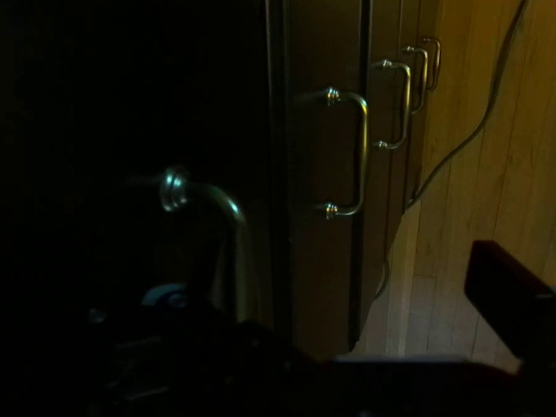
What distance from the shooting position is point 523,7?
1.023m

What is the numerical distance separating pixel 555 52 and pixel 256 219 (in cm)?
104.2

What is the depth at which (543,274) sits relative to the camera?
1.229 metres

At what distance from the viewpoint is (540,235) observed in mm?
1193

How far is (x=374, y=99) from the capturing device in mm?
515

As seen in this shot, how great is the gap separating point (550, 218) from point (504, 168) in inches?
6.61

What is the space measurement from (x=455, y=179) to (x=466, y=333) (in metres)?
0.488

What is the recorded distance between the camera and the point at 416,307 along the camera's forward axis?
4.653ft

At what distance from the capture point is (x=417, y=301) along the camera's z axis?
140.8cm

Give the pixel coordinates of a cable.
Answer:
(477,131)

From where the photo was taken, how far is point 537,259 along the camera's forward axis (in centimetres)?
122.1

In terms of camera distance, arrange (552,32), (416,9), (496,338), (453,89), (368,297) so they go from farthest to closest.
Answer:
(496,338), (453,89), (552,32), (416,9), (368,297)

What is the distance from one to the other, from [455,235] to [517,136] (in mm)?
306

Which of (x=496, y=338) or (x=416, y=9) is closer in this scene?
(x=416, y=9)

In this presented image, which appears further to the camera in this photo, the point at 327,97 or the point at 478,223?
the point at 478,223

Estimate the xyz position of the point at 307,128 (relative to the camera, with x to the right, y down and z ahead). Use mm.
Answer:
(20, -56, 323)

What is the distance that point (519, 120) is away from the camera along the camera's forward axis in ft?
3.646

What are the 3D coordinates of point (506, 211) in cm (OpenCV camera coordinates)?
(58.7, 0.8, 120.4)
